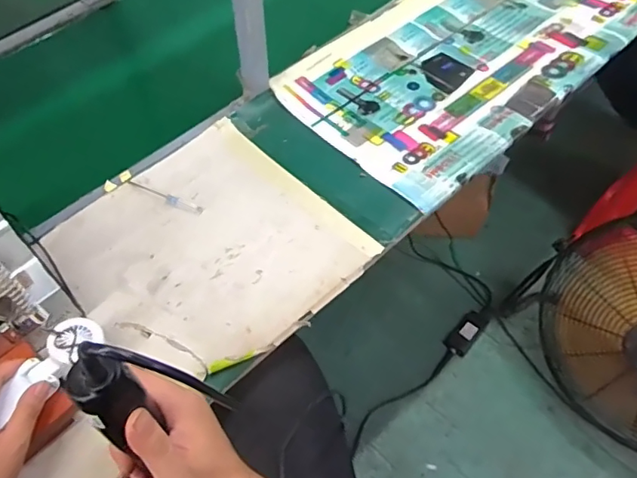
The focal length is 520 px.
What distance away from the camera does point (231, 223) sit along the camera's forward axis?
2.305ft

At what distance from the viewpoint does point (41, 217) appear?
2.405 feet

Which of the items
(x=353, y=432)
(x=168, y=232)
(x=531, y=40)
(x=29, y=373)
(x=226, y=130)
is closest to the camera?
(x=29, y=373)

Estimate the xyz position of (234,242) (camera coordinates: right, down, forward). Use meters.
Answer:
(-0.112, 0.005, 0.683)

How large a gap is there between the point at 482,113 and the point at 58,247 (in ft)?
2.106

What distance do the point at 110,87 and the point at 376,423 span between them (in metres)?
1.024

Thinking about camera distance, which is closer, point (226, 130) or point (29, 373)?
point (29, 373)

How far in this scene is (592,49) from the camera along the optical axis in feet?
2.944

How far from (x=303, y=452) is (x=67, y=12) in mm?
951

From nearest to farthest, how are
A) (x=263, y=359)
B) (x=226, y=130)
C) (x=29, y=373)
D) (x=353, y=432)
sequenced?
(x=29, y=373)
(x=263, y=359)
(x=226, y=130)
(x=353, y=432)

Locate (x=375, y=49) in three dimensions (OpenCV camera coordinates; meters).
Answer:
(0.095, -0.323, 0.907)

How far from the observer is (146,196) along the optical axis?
2.384 ft

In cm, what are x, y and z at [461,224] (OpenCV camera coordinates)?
(38.3, -3.9, 146.7)

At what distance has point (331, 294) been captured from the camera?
635 millimetres

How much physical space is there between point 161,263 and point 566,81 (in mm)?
672

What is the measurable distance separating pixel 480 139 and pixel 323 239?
28.3 cm

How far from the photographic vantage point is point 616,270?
47.43 inches

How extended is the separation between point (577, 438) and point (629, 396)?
0.250m

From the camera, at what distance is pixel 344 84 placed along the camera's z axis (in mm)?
861

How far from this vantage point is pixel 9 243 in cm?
54.1

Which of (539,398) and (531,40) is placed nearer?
(531,40)

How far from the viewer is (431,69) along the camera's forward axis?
0.878 metres

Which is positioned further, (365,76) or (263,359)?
(365,76)
